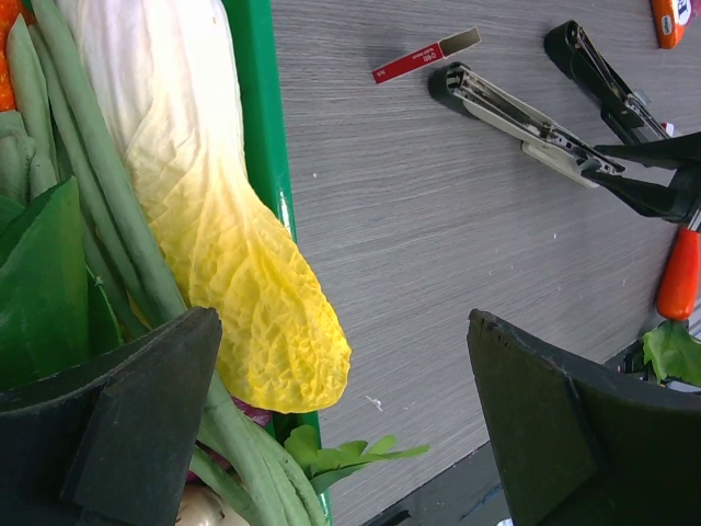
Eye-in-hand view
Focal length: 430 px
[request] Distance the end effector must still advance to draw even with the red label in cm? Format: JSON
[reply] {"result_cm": 19}
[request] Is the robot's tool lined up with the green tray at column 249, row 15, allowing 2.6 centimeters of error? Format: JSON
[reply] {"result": false}
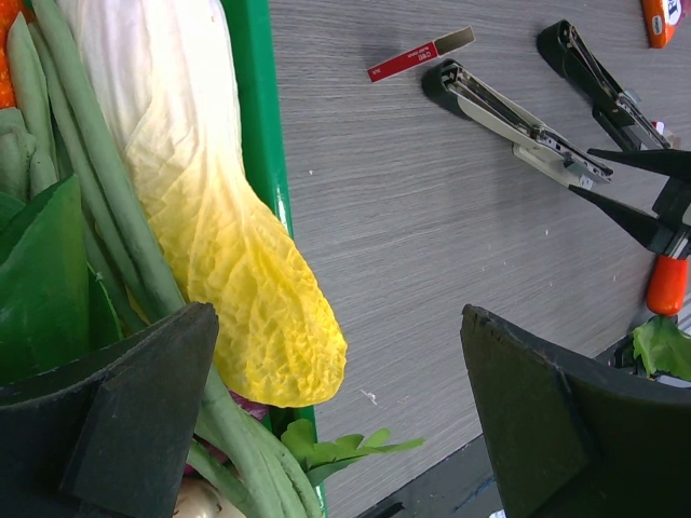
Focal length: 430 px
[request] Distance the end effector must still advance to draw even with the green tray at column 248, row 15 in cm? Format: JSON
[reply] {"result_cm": 14}
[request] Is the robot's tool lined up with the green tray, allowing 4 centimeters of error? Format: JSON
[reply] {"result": false}
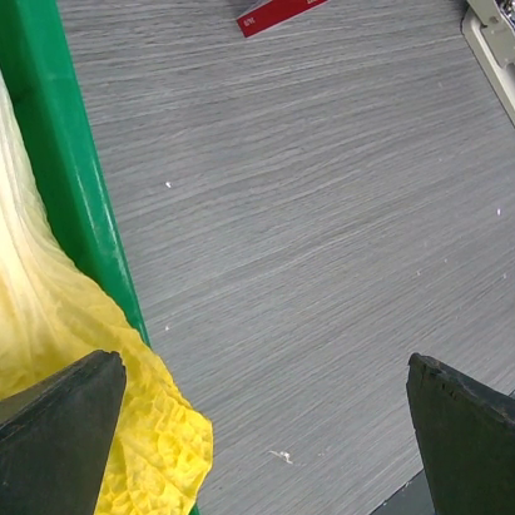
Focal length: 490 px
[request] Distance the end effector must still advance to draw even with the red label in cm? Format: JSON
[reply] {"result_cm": 18}
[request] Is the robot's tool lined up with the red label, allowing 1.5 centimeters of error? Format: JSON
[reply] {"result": false}
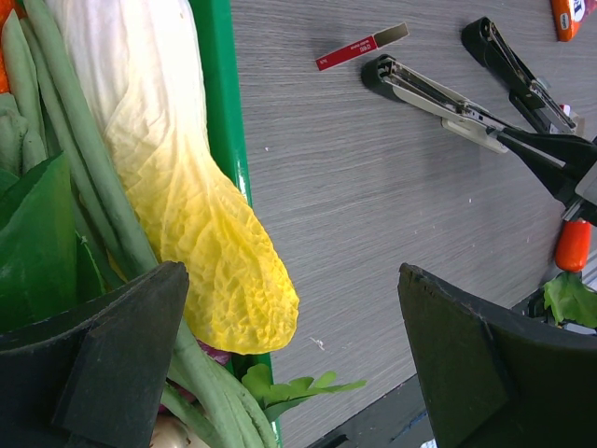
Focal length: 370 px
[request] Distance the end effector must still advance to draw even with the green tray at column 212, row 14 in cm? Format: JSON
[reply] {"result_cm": 14}
